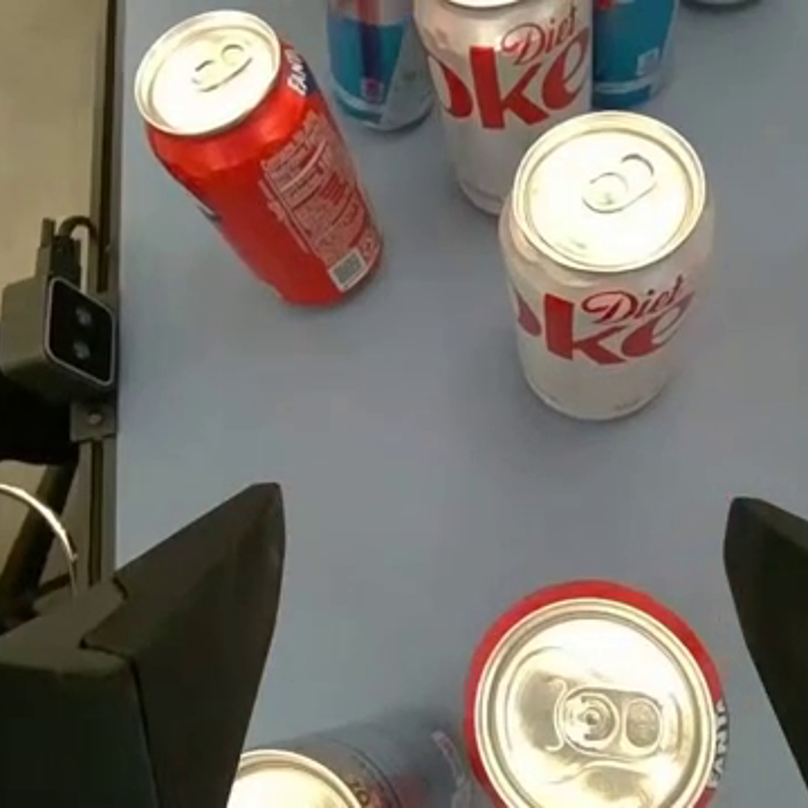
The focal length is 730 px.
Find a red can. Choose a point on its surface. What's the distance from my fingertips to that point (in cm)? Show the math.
Where the fingertips would meet: pixel (519, 532), depth ≈ 10.9 cm
Red can: pixel (593, 708), depth ≈ 16.6 cm
Forward = object depth − fingertip depth = 16.6 − 10.9 = 5.7 cm
Right of the fingertips ≈ 2.3 cm
Down from the fingertips ≈ 5.0 cm
Distance = √(forward² + right² + down²) = √(5.7² + 2.3² + 5.0²) = 7.9 cm
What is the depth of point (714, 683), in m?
0.173
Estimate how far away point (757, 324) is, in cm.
31.3
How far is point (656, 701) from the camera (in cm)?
16.4
